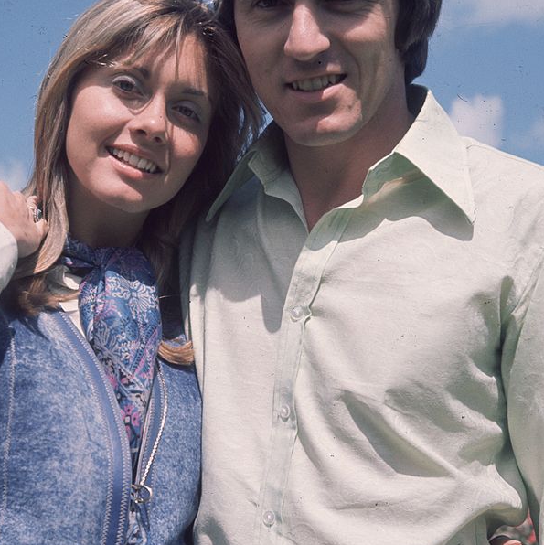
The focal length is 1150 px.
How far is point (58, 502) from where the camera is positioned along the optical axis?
84.1 inches

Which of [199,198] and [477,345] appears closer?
[477,345]

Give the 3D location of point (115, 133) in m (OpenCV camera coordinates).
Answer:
(-0.35, -0.31, 2.57)

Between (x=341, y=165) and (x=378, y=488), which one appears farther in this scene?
(x=341, y=165)

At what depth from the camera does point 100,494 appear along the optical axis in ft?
7.16

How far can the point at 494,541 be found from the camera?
239 cm

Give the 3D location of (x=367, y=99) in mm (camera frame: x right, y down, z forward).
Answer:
(214, -391, 2596)

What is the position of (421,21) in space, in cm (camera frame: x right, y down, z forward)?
(35, -59, 270)

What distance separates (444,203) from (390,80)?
388mm

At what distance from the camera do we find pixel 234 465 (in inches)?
93.5

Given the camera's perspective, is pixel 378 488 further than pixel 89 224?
No

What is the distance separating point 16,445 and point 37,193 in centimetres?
70

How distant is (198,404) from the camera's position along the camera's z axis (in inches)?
99.8

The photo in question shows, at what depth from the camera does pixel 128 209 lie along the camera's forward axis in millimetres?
2602

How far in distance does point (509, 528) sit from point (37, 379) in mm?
1040

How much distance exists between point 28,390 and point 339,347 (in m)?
0.63

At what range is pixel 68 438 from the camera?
2191mm

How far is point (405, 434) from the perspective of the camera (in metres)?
2.27

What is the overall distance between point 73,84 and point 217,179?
483 mm

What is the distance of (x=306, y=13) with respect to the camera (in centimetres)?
253

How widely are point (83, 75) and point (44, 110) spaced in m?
0.12
